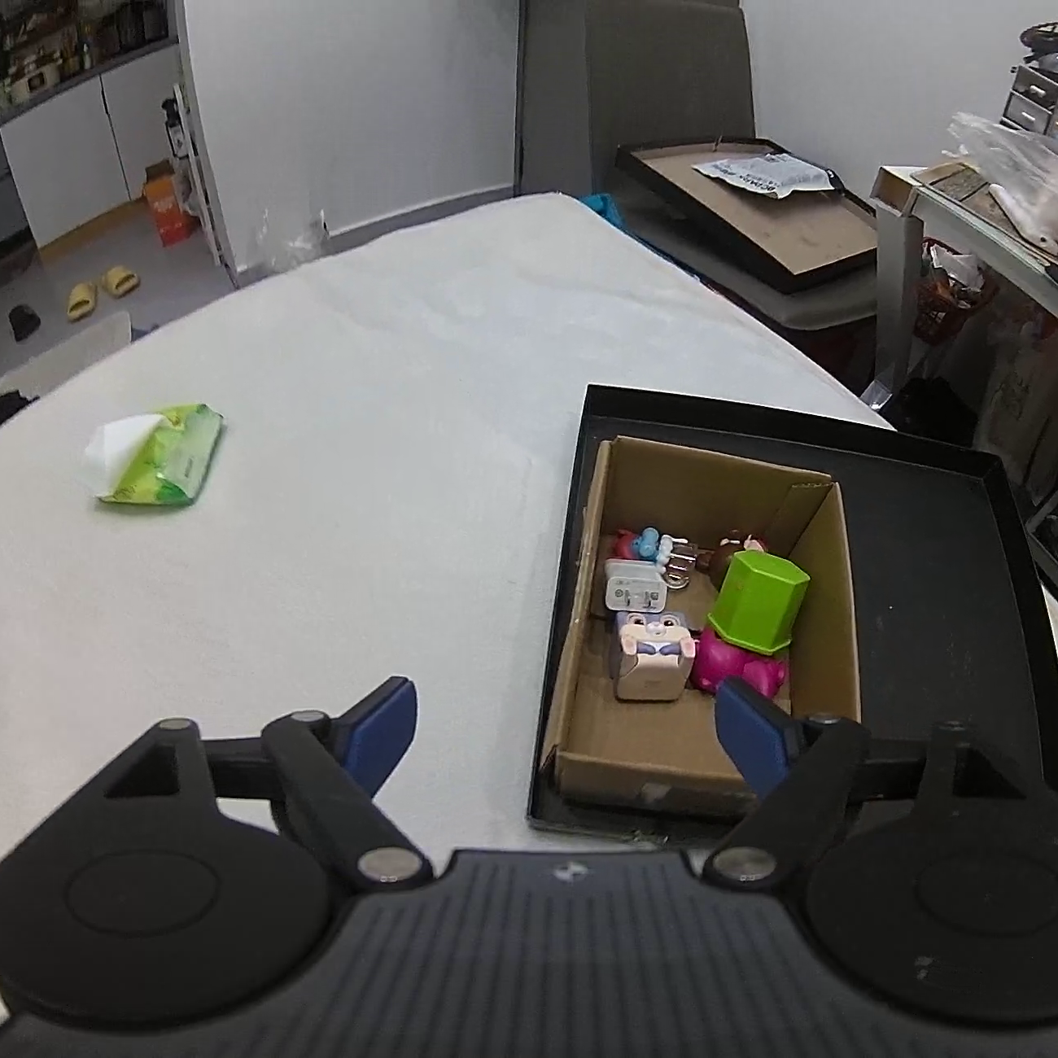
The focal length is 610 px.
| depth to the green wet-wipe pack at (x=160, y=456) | 15.7 inches |
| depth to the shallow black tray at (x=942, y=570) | 16.7 inches |
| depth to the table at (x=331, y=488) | 17.3 inches |
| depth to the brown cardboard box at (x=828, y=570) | 13.0 inches |
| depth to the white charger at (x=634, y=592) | 13.6 inches |
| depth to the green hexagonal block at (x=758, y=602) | 13.0 inches |
